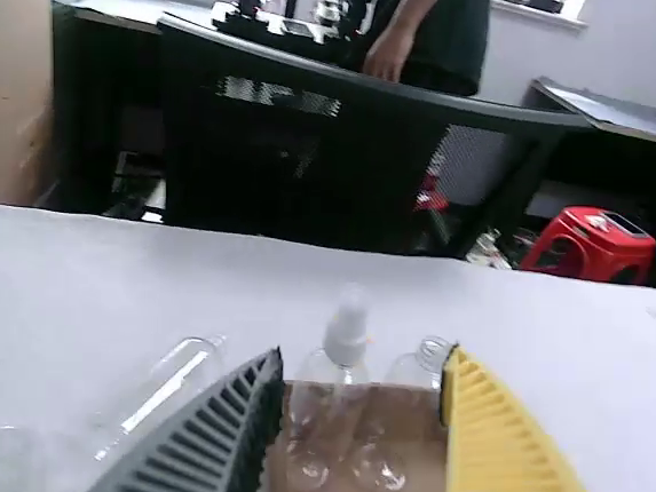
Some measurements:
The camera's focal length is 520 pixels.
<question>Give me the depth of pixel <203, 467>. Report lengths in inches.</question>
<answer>Its depth is about 3.3 in.</answer>
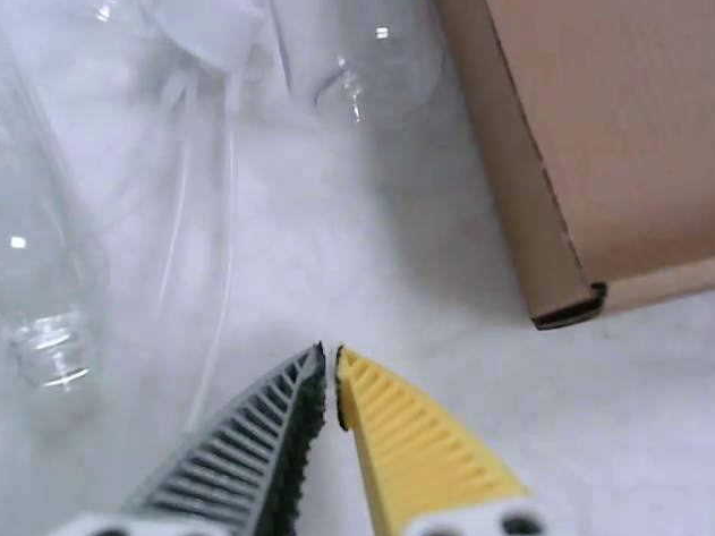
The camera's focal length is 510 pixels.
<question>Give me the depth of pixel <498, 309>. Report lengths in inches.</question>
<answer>Its depth is about 6.0 in.</answer>
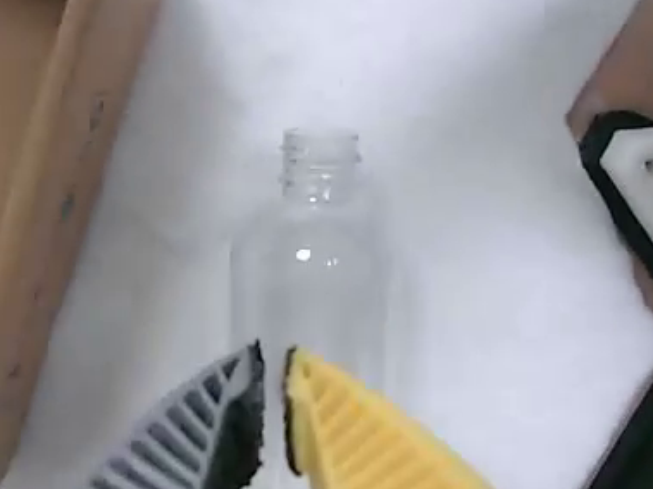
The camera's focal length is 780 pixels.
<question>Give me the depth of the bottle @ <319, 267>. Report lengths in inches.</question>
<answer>Its depth is about 8.5 in.</answer>
